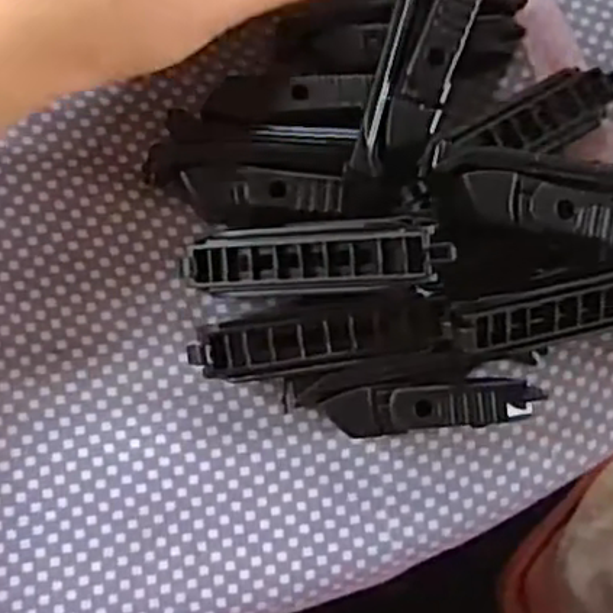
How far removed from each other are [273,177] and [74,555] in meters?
0.13

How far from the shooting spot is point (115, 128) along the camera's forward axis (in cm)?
27.8

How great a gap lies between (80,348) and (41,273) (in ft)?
0.09

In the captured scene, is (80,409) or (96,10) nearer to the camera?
(96,10)

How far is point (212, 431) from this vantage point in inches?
10.72

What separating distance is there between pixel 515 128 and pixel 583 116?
0.03 metres

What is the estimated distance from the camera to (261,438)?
0.894 feet

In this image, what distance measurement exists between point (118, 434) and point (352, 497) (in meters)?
0.07

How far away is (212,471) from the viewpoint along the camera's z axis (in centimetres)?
27.1

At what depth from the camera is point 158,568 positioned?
270 mm

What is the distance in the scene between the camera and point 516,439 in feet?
0.91

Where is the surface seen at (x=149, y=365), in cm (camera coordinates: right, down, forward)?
(-4.9, 1.8, 27.4)

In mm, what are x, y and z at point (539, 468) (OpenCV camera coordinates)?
(74, 51, 278)

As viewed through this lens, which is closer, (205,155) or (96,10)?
(96,10)

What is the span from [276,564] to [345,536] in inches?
0.89

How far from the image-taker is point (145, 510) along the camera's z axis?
0.886ft

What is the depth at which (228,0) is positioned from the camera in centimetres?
23.2

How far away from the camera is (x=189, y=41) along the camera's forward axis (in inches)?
9.09

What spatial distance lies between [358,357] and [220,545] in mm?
73

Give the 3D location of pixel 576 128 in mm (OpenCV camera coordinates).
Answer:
(86, -57, 272)
